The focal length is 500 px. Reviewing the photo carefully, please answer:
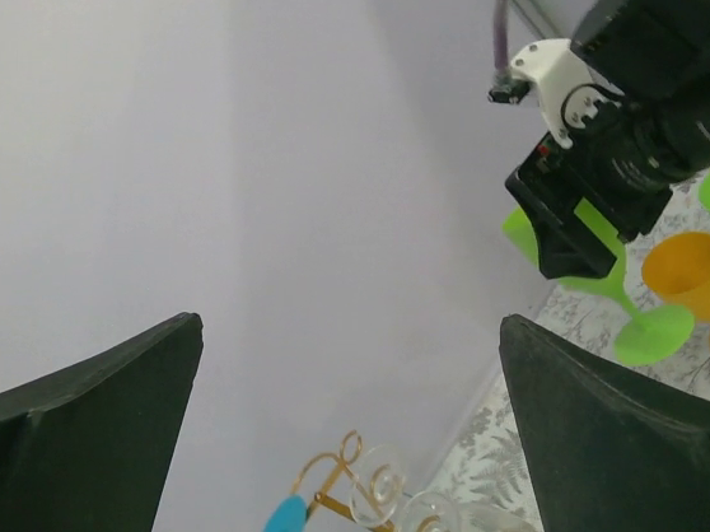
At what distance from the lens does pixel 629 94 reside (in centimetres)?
27.3

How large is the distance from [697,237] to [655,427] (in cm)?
56.7

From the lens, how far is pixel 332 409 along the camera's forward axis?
0.772 m

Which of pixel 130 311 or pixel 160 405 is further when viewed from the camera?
pixel 130 311

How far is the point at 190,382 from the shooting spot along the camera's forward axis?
143mm

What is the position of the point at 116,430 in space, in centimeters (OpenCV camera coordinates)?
(-4.8, 3.3, 9.9)

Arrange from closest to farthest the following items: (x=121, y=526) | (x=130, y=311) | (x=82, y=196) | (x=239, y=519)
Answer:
(x=121, y=526) → (x=82, y=196) → (x=130, y=311) → (x=239, y=519)

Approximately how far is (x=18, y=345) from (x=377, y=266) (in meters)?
0.482

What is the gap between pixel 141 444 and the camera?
11.0 centimetres

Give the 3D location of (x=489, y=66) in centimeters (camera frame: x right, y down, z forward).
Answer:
(21.6, -32.1, 78.7)

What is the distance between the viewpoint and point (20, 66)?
1.844 ft

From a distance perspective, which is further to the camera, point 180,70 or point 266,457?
point 266,457

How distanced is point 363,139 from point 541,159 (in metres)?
0.419

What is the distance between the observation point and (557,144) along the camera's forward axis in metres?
0.341

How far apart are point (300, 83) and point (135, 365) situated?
63.6 cm

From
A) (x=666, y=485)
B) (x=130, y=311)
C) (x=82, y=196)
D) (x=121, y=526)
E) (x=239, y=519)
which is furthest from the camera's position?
(x=239, y=519)

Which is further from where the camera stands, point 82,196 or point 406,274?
point 406,274

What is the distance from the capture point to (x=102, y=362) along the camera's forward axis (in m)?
0.103

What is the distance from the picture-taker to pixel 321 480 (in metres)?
0.782

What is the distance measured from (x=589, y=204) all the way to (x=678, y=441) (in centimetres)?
31.6

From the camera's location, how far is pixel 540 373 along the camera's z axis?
0.118 metres

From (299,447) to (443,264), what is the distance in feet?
1.200

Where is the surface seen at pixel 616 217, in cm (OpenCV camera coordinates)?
(18.0, -3.4, 33.6)
